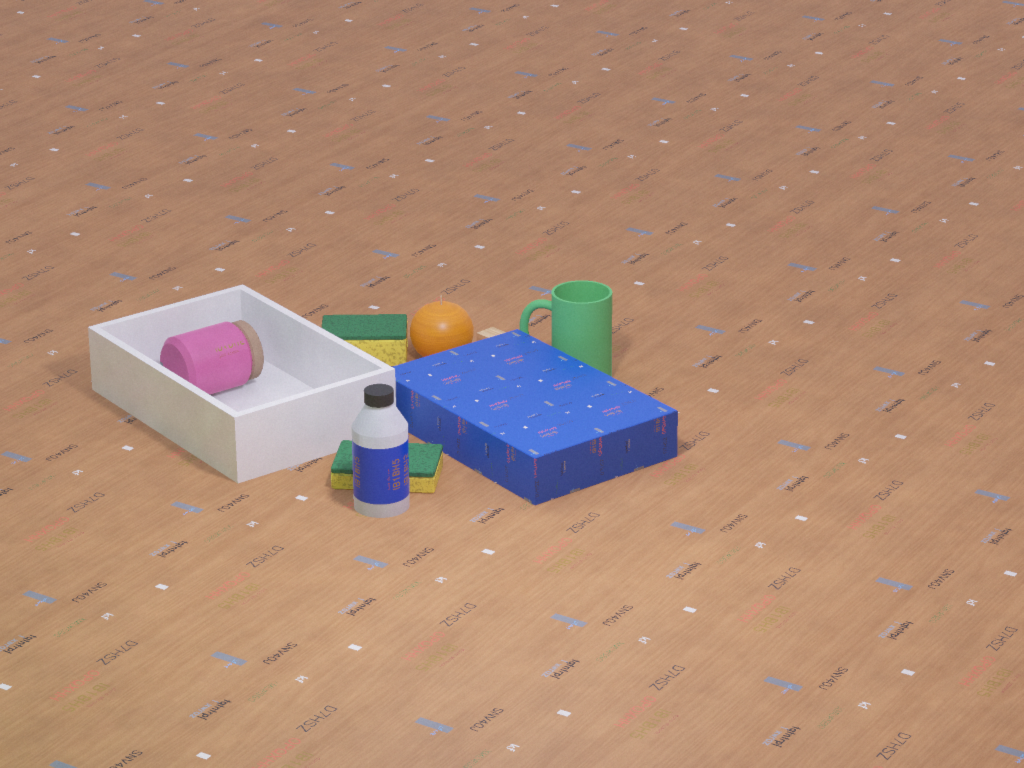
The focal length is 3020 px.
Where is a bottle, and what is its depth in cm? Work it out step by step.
Pixel: (380, 455)
Opposite edges: (378, 384), (382, 517)
Span in pixels = sqrt((382 - 378)^2 + (517 - 384)^2) = 133 px
Real span: about 13.6 cm
Distance from the camera = focal length * real span / span in pixels = 3020 * 13.6 / 133 = 308.8 cm
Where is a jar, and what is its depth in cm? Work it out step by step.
Pixel: (215, 356)
Opposite edges: (171, 370), (261, 345)
Span in pixels = sqrt((261 - 171)^2 + (370 - 345)^2) = 93 px
Real span: about 10.2 cm
Distance from the camera = focal length * real span / span in pixels = 3020 * 10.2 / 93 = 331.2 cm
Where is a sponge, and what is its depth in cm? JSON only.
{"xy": [372, 334], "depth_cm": 337.0}
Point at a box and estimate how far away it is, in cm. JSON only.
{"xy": [532, 416], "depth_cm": 313.2}
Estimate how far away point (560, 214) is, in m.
3.820
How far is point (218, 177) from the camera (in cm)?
395.3
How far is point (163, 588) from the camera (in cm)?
290.5
